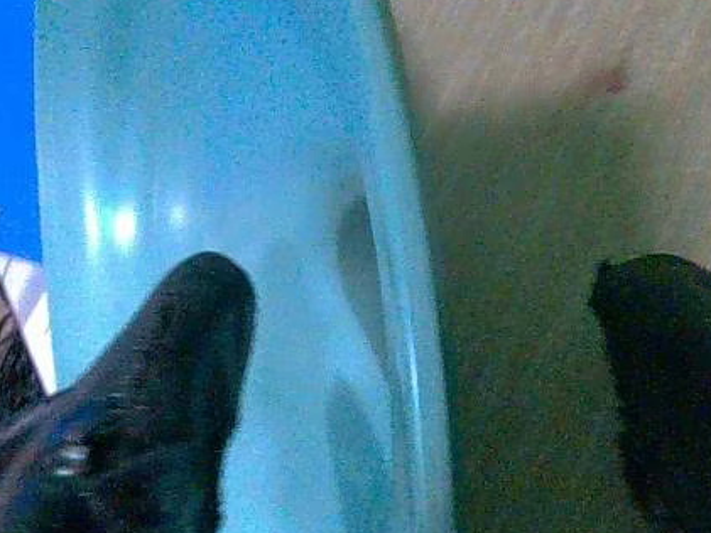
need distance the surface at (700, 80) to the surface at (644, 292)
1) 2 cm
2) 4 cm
2) 4 cm
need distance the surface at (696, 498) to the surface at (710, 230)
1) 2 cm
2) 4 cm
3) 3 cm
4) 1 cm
2) 4 cm
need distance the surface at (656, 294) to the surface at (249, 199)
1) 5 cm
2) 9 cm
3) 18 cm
2) 9 cm
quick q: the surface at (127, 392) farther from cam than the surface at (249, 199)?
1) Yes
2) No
2) No
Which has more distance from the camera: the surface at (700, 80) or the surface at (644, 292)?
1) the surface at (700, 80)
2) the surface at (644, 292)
1) the surface at (700, 80)
